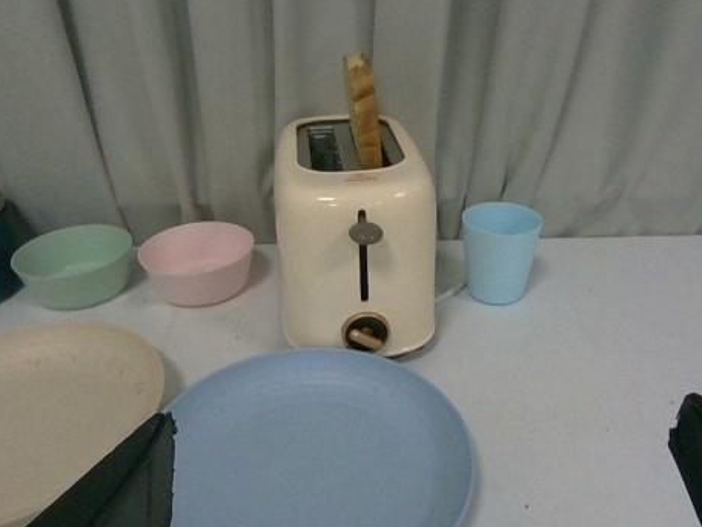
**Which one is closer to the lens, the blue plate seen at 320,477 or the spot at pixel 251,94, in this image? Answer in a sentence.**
The blue plate seen at 320,477 is closest.

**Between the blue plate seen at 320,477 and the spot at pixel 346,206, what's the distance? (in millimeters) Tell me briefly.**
Best guess: 193 mm.

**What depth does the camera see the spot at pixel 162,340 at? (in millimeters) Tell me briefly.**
Approximately 569 mm.

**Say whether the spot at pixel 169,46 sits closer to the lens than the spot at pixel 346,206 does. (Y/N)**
N

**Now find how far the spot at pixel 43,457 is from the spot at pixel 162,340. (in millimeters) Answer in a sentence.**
My estimate is 156 mm.

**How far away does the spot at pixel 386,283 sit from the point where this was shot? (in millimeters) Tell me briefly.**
488 mm from the camera.

